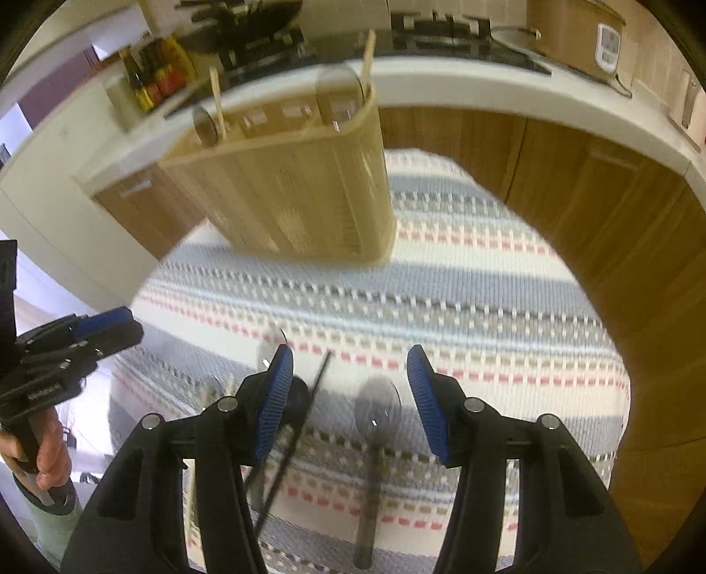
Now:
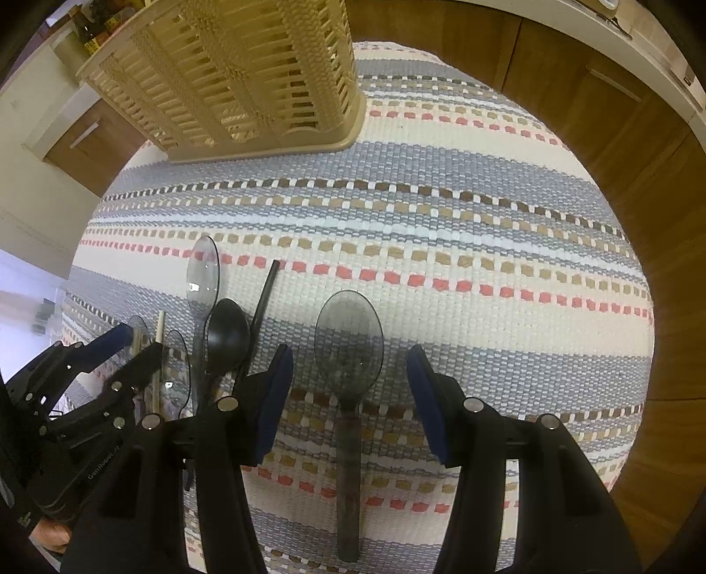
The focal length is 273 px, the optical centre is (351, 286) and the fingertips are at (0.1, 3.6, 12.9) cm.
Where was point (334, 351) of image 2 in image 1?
[367, 413]
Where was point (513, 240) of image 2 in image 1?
[497, 339]
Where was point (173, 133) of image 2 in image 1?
[242, 232]
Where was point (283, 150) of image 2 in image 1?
[332, 262]
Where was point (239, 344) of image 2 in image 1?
[302, 405]
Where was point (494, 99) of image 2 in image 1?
[496, 216]
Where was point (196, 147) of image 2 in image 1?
[261, 248]
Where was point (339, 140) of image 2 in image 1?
[375, 259]
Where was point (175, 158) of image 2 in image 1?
[240, 250]
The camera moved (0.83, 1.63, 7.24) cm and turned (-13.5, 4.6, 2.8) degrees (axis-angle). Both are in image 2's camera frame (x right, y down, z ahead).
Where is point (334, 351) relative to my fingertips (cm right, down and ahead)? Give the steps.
Same point in image 1: (367, 413)
Lens distortion: too large to triangulate
Estimated depth ≈ 13.9 cm
Right of the camera = (x - centre x) · depth / focal length = (334 - 351) · 13.9 / 273 = -0.9 cm
Down from the camera = (y - centre y) · depth / focal length = (351 - 286) · 13.9 / 273 = 3.3 cm
Offset = (right, down, depth) - fingertips = (-0.9, 3.3, 13.9) - (0.1, 3.6, 12.9) = (-1.0, -0.3, 1.0) cm
Between the fingers? maybe
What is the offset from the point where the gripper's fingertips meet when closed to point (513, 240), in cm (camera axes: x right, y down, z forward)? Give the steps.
Same point in image 1: (497, 339)
Lens distortion: large, but it has little effect on this depth
Without the rotation = (497, 339) rotated by (13.5, -4.6, -2.8) degrees = (469, 267)
Shift in x = 469 - 513 = -44 px
Pixels from centre = 469 - 351 = 118 px
Depth = (focal length · move right - pixels from centre · move ahead) / shift = (273 · 0.83 - 118 · 7.24) / (-44) = (226.59 - 854.32) / (-44) = -627.73 / (-44) = 14.3 cm
Right of the camera ≈ 9.9 cm
Down from the camera ≈ -2.8 cm
Offset = (right, down, depth) - fingertips = (9.9, -2.8, 14.3) - (0.1, 3.6, 12.9) = (9.8, -6.4, 1.4) cm
Between the fingers? no
